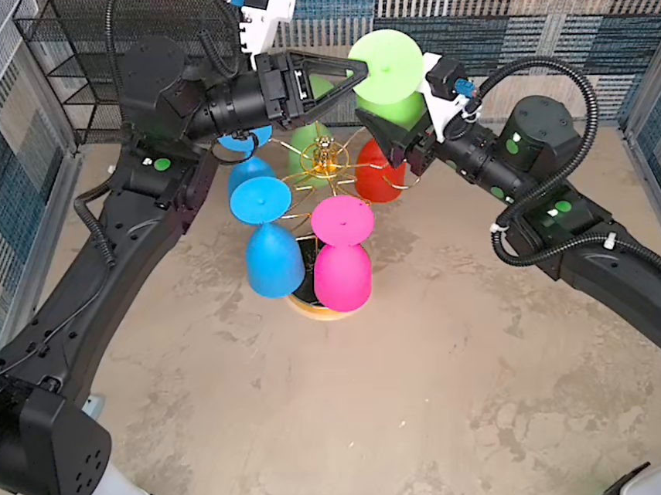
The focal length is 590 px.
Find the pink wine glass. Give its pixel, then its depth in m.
(342, 222), 0.710 m
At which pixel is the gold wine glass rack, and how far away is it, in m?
(321, 175), 0.777 m
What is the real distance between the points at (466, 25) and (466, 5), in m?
0.045
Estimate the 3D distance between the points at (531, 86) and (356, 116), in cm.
65.8
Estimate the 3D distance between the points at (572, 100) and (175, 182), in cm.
96.8
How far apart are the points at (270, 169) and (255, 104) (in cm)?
25.8
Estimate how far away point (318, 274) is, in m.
0.799
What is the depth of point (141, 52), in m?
0.505
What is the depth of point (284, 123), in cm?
57.0
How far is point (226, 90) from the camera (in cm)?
56.2
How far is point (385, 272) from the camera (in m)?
1.025
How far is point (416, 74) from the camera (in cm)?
57.1
